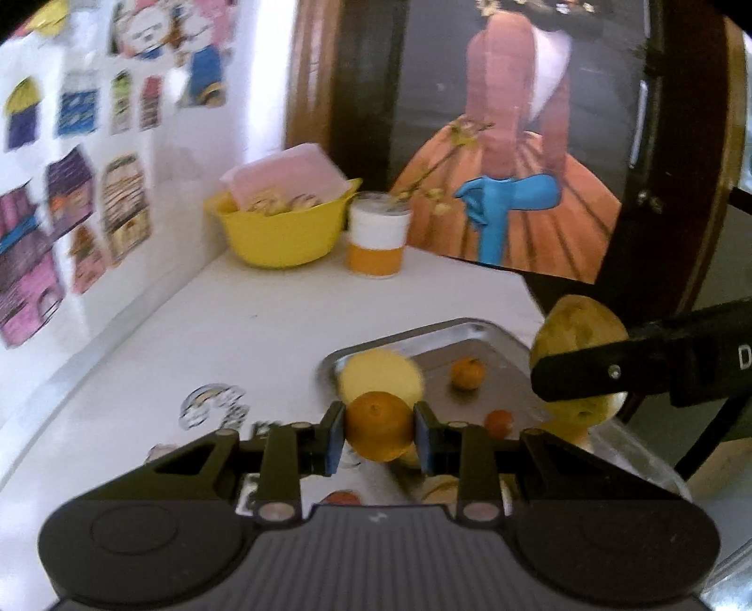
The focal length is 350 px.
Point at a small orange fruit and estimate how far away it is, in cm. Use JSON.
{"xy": [468, 374], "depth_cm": 28.5}
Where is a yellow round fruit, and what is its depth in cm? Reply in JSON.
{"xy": [381, 376], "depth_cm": 23.6}
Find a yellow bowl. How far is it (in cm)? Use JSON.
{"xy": [282, 235], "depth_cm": 40.7}
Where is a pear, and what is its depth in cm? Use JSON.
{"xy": [581, 336], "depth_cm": 12.4}
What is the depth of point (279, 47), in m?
0.42
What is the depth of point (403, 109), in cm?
64.7
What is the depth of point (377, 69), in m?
0.60
